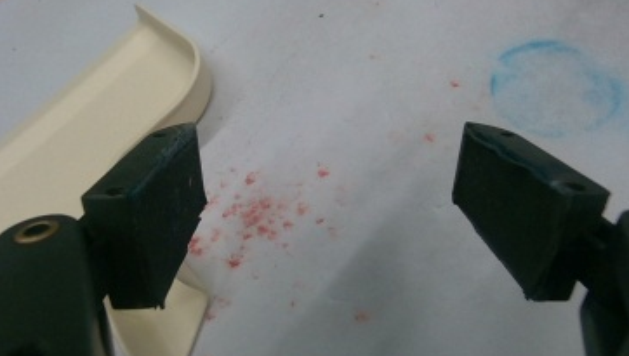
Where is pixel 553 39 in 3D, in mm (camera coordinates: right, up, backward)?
(103, 60, -162)

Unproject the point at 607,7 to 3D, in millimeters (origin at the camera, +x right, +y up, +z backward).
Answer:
(127, 74, -162)

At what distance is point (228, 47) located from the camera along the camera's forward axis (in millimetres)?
210

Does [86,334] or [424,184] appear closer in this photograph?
[86,334]

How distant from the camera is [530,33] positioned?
16.6 cm

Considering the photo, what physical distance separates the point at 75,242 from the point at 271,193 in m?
0.096

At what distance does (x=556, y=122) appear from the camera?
0.145m

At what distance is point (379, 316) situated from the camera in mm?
128

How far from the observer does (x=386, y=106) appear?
0.166 meters

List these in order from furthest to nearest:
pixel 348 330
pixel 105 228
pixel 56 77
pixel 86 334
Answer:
pixel 56 77, pixel 348 330, pixel 105 228, pixel 86 334

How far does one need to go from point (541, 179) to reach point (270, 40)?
16.3cm

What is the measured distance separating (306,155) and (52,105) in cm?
16.6

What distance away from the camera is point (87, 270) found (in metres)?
0.063

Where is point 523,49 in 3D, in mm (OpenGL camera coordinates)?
(91, 56, -163)

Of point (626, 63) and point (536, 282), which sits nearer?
point (536, 282)

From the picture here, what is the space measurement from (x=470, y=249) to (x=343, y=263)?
4.4 cm

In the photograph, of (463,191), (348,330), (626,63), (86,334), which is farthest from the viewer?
(626,63)

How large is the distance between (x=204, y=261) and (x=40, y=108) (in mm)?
159

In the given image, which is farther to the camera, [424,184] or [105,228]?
[424,184]

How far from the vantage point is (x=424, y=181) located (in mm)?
146

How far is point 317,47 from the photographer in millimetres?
193

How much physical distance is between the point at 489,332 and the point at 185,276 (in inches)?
4.34

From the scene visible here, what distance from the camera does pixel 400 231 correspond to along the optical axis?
5.49 inches
